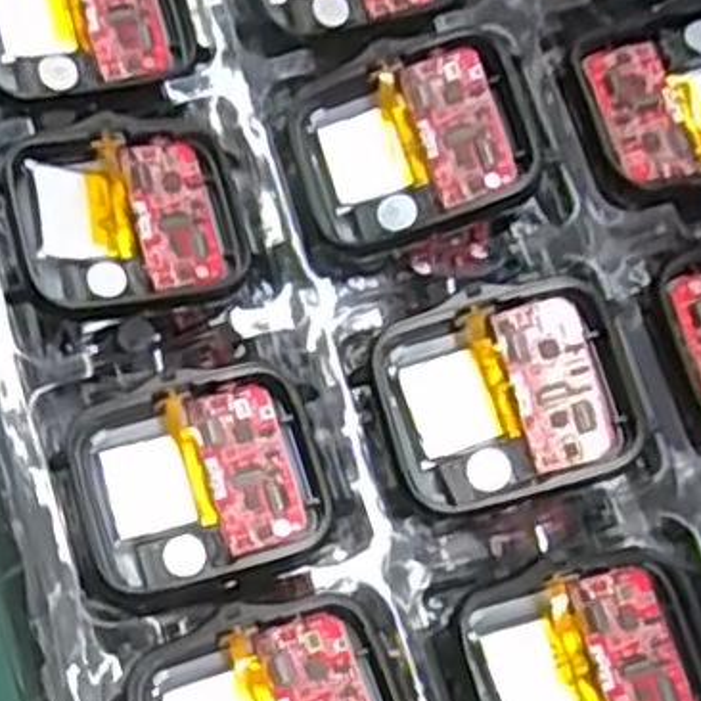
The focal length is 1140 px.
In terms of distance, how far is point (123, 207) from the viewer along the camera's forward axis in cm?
22.1

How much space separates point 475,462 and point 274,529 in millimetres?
38

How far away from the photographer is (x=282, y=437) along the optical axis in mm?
206

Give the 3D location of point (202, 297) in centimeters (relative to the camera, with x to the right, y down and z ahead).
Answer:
(-2.8, -0.9, 21.6)

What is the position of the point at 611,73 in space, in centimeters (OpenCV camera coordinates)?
(5.0, -5.2, 24.3)

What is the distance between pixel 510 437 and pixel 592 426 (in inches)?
0.56

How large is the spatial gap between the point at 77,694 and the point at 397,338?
86mm

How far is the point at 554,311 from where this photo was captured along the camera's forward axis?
214mm

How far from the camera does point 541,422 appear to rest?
209 millimetres

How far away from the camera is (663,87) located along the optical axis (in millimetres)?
243

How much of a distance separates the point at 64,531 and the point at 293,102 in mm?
96

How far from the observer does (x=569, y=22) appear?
24.4cm

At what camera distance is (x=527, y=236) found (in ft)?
0.768

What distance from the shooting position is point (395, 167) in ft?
0.759

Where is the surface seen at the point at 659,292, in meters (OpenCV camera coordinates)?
(0.057, -0.010, 0.227)

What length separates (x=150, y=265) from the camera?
217 millimetres
